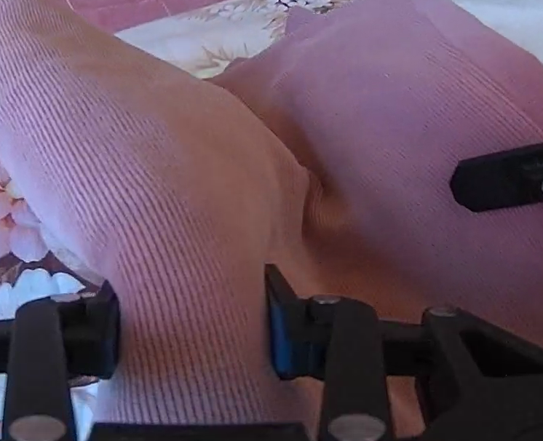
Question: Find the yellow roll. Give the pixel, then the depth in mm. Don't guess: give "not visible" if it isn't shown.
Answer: not visible

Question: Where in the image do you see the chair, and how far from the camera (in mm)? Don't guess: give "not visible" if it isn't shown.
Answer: not visible

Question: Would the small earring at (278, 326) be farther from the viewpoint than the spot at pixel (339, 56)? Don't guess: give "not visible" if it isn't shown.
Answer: not visible

